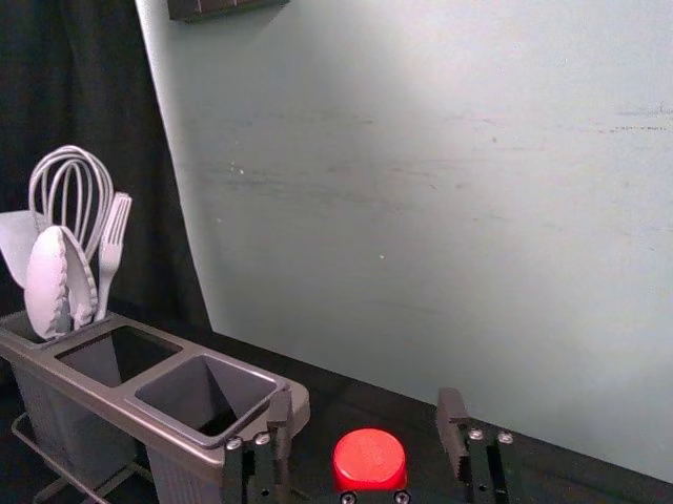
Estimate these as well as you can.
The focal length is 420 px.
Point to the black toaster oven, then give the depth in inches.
No black toaster oven visible
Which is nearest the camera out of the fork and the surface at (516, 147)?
fork
